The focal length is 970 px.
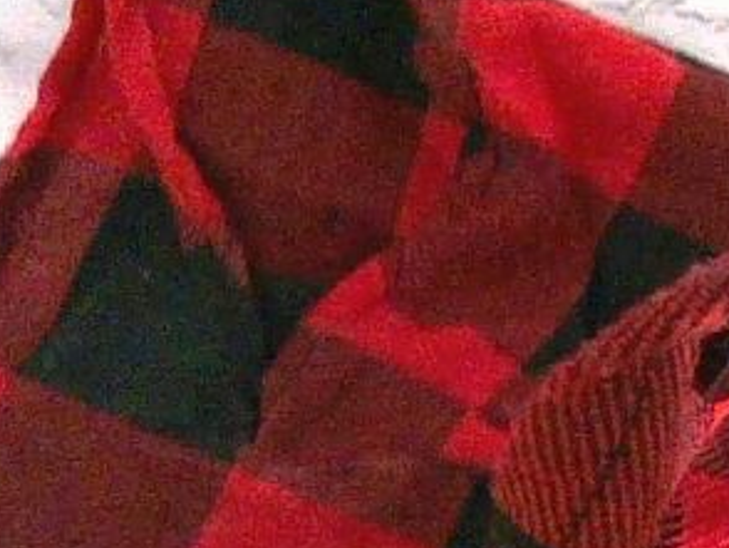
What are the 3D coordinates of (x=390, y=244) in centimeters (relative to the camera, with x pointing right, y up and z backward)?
(0.5, 0.5, -16.7)

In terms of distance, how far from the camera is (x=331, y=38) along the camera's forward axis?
0.557ft

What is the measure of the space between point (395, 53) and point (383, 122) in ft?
0.039

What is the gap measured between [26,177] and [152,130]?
0.025 meters

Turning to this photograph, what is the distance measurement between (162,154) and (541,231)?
2.54 inches

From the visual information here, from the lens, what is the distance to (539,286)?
0.163m

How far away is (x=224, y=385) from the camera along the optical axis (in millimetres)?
169

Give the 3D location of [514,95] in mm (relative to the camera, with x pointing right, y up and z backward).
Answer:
(25, 30, -161)

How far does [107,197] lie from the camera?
0.175 m

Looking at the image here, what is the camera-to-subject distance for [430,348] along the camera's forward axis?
0.538 feet

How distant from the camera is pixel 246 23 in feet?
0.560

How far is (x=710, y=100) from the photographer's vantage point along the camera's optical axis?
0.520ft

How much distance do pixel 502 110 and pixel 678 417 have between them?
0.092 m

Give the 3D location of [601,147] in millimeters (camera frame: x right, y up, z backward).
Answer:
(40, 21, -161)

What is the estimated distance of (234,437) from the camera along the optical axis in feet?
0.550

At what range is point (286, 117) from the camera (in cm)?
17.0

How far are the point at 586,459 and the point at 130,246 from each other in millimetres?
115

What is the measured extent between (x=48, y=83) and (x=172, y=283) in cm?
4.1
